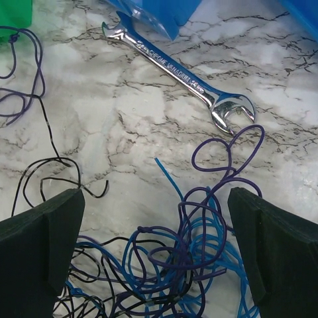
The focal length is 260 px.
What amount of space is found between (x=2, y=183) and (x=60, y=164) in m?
0.06

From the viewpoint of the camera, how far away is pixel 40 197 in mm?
224

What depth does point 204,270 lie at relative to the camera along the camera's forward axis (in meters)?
0.18

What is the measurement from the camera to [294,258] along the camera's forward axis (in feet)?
0.24

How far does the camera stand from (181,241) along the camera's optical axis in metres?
0.17

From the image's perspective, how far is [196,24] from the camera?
0.20 m

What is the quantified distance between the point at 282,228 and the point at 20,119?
9.30 inches

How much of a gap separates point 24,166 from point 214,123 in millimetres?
169

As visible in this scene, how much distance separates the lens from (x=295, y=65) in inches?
6.98

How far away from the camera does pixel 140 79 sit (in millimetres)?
210

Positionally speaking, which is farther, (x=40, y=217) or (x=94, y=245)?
(x=94, y=245)

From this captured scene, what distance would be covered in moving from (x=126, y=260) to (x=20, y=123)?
0.16 meters

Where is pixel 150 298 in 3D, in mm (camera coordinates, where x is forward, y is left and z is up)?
(184, 6, -100)

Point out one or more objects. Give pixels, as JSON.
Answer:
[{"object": "cables", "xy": [177, 265]}]

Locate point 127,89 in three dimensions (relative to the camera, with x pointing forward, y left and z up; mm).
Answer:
(212, 25, 56)

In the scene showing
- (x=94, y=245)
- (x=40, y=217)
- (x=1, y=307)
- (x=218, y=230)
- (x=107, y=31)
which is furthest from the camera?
(x=107, y=31)

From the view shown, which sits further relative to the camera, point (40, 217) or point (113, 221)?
point (113, 221)

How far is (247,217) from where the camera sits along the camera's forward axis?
0.390 feet
